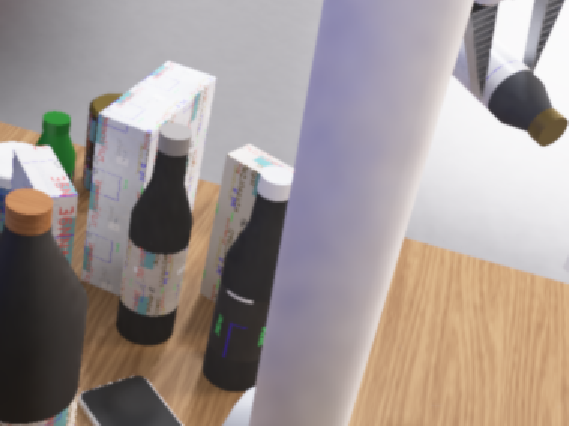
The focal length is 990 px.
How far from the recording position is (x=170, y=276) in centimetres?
94.8

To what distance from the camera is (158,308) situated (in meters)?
0.965

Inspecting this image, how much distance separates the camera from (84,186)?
120.0cm

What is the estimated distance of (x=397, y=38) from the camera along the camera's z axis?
1.471 ft

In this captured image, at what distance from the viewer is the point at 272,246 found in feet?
2.891

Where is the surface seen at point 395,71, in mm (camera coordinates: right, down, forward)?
(49, -63, 460)

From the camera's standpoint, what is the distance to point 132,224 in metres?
0.927

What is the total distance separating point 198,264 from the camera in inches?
44.19

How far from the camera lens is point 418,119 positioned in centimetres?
48.4

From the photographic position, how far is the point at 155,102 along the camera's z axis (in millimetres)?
988
